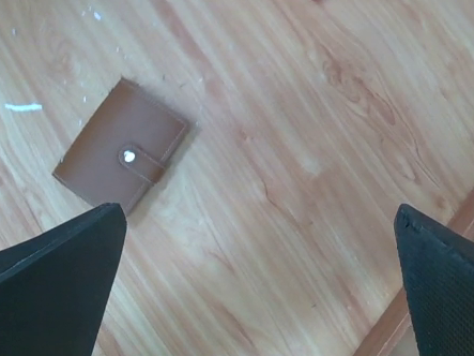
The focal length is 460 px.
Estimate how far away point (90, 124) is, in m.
0.396
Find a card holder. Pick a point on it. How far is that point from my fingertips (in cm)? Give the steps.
Where the fingertips would meet: at (254, 214), depth ≈ 14.9 cm
Card holder: at (111, 167), depth ≈ 38.8 cm
Ahead = object depth - fingertip depth = 38.8 - 14.9 = 23.9 cm
Right of the fingertips ≈ -13.0 cm
Down from the fingertips ≈ -0.8 cm
Total distance = √(ahead² + right² + down²) = √(23.9² + (-13.0)² + (-0.8)²) = 27.2 cm
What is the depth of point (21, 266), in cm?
9.1
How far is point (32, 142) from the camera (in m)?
0.413
